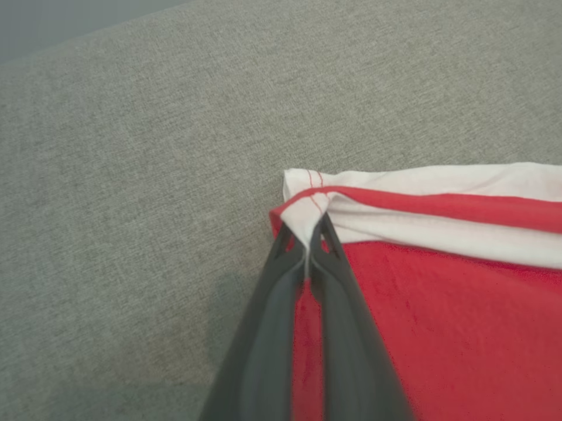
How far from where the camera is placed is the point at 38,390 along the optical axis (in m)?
0.118

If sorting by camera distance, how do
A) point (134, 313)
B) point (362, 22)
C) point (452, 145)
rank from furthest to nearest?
1. point (362, 22)
2. point (452, 145)
3. point (134, 313)

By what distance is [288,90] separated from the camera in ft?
0.530

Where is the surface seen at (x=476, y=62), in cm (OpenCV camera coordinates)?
(12.9, -9.8, 17.4)

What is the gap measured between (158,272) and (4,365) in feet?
0.237

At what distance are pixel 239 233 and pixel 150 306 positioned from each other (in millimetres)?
50

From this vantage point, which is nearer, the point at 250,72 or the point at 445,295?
the point at 445,295

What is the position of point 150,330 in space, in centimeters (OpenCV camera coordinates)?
(-5.6, 5.1, 12.5)

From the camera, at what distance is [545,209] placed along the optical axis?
13.5cm

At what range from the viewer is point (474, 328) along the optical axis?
0.393 ft

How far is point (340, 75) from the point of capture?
0.546ft

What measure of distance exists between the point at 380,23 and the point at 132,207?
191mm

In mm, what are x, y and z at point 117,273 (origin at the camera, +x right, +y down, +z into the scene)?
(-73, 28, 131)

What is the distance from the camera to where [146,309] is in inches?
5.02

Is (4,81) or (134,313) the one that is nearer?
(134,313)

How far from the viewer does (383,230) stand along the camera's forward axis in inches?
5.16

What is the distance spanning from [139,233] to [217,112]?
0.074m

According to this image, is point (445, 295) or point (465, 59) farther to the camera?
point (465, 59)

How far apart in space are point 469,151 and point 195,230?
6.11 inches

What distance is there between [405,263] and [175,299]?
0.106 meters

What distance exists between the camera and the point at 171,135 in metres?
0.151

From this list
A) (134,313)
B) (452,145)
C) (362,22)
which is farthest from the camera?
(362,22)

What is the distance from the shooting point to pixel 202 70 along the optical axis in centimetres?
16.5
